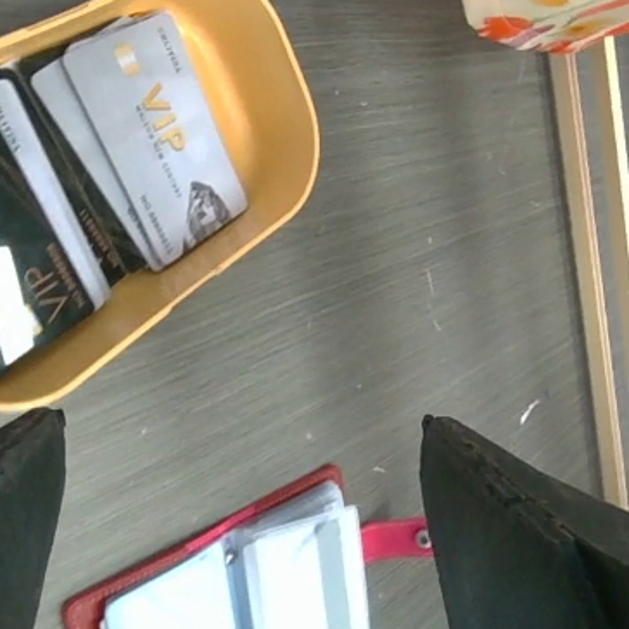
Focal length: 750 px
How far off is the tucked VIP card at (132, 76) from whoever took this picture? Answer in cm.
around 28.2 centimetres
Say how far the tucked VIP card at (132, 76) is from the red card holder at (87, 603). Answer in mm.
around 203 millimetres
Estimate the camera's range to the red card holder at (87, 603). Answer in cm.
around 28.8 centimetres
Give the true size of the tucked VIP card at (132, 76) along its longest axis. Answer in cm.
around 8.6 centimetres
